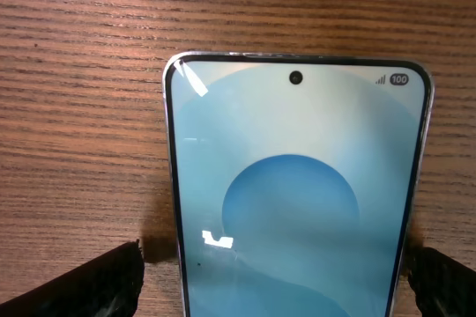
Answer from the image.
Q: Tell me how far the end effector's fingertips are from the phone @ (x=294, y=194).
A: 1.0 inches.
